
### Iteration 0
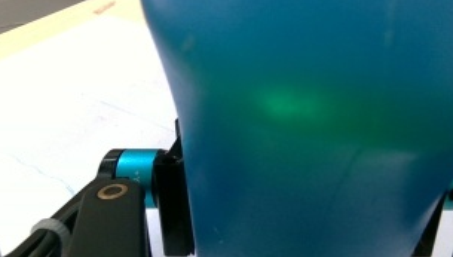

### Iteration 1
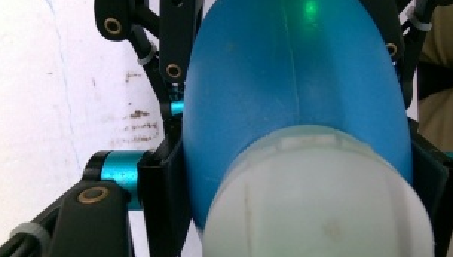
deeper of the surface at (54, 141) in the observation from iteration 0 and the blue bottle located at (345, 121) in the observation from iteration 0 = the surface at (54, 141) in the observation from iteration 0
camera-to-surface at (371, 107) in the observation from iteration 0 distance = 0.041 m
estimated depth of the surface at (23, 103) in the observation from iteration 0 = 0.278 m
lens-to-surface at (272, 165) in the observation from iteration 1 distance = 0.059 m
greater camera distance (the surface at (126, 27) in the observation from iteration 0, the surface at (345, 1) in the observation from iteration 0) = the surface at (126, 27) in the observation from iteration 0
